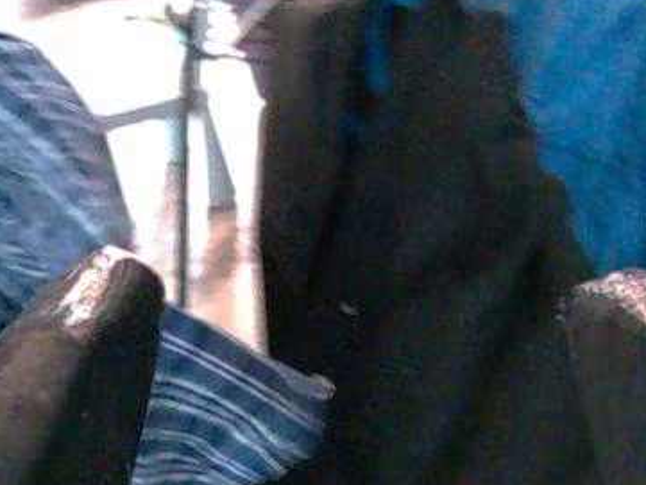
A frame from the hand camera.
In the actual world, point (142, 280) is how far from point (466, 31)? 23.3 centimetres
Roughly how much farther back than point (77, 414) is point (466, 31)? 22.3 centimetres
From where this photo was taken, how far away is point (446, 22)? 29.3 centimetres
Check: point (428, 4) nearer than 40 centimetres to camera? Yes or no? Yes
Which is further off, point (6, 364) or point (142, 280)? Point (142, 280)
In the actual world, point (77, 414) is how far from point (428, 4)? 25.9 centimetres
